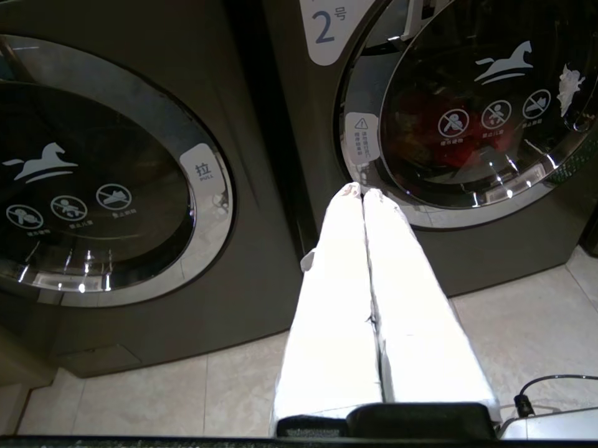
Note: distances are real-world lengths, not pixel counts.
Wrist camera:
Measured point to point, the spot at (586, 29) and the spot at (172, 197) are 71.7 centimetres apart.
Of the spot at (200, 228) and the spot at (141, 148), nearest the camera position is the spot at (141, 148).
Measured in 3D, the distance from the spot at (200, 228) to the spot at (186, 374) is 50.7 centimetres.
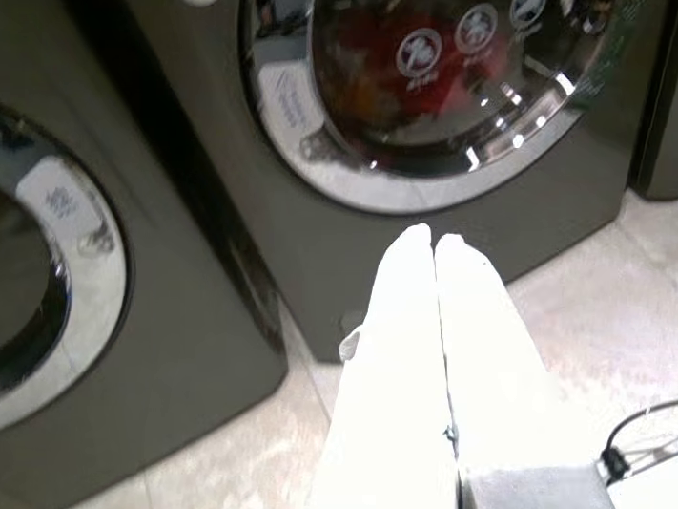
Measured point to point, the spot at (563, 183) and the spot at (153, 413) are 76.2 centimetres apart.
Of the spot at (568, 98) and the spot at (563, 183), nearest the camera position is the spot at (568, 98).
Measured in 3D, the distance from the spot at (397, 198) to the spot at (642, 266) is 55.5 centimetres.
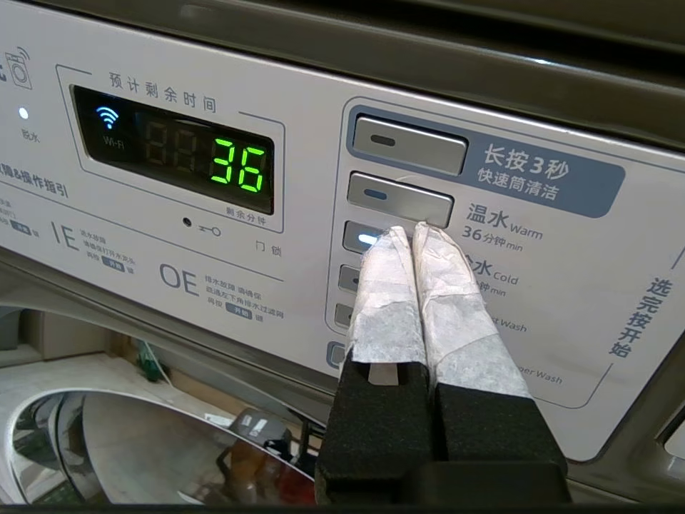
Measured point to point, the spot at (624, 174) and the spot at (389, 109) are 5.9 centimetres apart.
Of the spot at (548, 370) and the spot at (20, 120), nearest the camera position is the spot at (548, 370).
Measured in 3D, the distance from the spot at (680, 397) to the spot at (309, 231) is 12.4 centimetres.
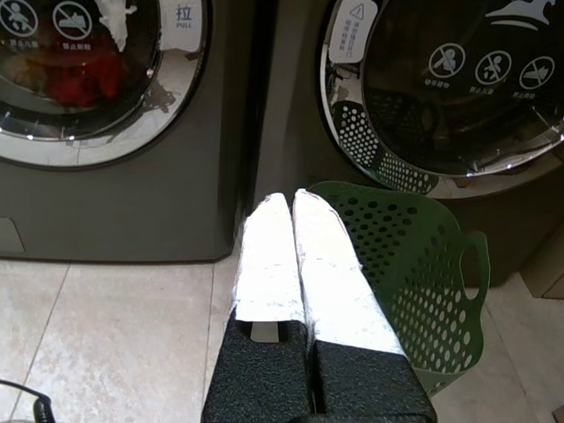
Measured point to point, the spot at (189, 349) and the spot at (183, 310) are 9.5 centimetres apart.
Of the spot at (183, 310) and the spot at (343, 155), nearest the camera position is the spot at (343, 155).
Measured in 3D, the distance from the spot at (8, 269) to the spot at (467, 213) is 99.4 centimetres.
